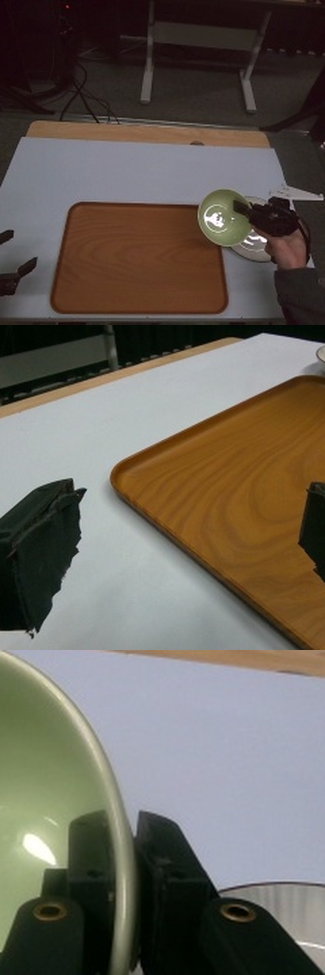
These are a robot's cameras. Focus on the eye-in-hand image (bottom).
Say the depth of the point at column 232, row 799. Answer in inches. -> Around 11.1 inches
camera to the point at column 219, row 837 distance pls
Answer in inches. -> Around 10.3 inches
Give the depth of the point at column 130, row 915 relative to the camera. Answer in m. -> Around 0.077 metres
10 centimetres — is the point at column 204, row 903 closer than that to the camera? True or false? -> True
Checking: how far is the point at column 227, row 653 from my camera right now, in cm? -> Around 43.9 centimetres
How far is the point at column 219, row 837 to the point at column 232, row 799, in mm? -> Around 33 millimetres
